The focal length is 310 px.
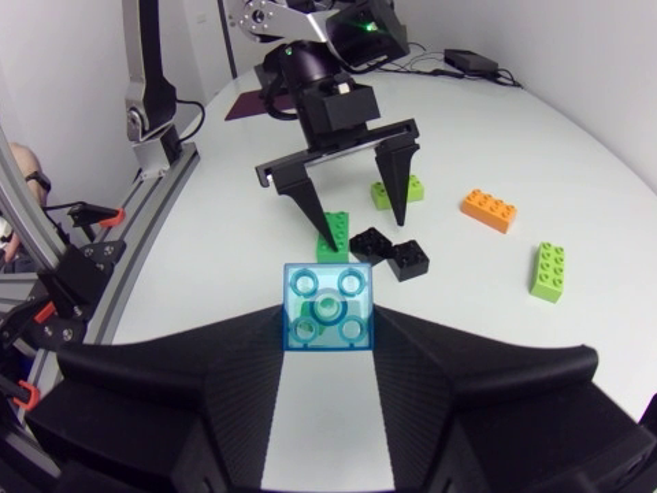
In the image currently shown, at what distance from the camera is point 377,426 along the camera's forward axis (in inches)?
7.88

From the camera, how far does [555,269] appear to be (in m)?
0.251

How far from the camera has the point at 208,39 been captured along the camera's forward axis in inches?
86.85

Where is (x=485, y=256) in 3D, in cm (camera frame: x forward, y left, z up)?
(30.3, -16.7, -1.2)

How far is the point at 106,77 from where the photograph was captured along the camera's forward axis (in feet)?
3.748

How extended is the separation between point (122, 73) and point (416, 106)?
1661 millimetres

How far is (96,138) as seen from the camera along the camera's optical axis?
115.7 centimetres

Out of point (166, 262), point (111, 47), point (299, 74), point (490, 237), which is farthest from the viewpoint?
point (111, 47)

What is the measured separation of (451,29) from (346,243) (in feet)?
4.690

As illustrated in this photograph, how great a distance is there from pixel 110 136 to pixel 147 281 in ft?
4.791

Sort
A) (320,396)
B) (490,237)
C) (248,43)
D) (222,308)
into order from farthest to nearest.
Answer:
(248,43) → (490,237) → (222,308) → (320,396)

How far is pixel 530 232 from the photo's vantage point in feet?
1.045

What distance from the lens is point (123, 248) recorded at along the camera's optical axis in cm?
31.3

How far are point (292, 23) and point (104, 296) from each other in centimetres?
32.3

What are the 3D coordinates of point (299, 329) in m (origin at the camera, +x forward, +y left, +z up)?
(0.105, 0.010, -0.029)

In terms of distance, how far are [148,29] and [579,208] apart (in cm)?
67.8

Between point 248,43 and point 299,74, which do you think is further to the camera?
point 248,43

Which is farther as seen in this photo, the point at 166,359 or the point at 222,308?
the point at 222,308

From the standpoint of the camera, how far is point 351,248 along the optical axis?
0.323 m

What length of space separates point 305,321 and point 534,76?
100.2 cm

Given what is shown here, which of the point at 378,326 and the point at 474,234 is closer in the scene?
the point at 378,326

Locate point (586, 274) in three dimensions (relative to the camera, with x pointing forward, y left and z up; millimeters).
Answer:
(260, -289, -36)

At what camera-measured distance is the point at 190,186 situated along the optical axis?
1.552ft
